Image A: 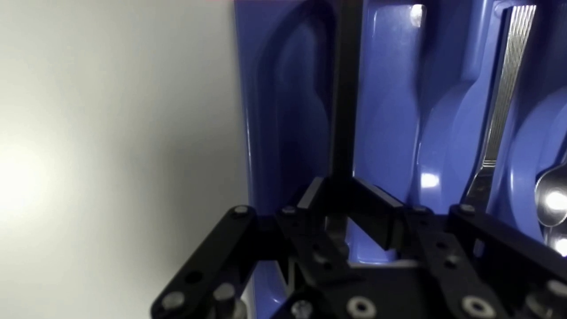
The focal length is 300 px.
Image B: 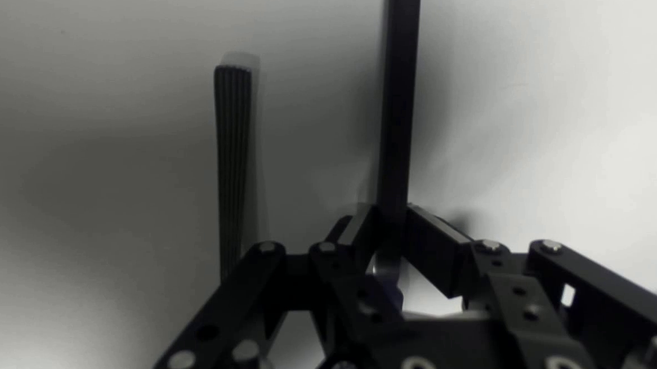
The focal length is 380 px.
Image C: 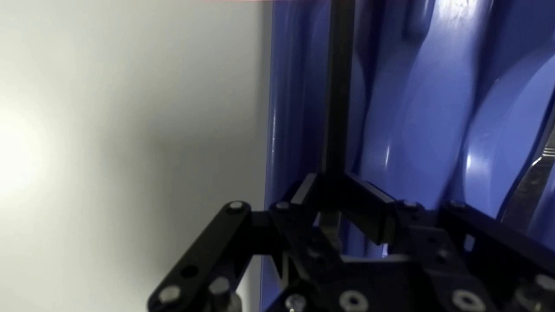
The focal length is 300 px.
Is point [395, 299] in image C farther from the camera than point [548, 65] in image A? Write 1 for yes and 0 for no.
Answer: 0
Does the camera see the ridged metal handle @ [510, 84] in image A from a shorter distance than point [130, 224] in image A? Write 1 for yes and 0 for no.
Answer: 1
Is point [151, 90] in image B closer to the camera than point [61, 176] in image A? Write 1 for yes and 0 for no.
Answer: 1
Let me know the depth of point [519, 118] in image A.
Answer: approx. 8.8 in
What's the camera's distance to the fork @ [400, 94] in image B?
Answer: approx. 5.7 in
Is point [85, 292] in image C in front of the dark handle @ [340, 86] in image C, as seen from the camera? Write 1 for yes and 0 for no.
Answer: 0
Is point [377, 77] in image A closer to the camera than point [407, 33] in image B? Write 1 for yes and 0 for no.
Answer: 0
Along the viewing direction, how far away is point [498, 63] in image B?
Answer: approx. 5.8 in
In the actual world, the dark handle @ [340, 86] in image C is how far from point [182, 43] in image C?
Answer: approx. 4.8 in
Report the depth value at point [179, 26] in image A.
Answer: approx. 9.2 in
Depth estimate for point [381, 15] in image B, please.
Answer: approx. 5.4 in
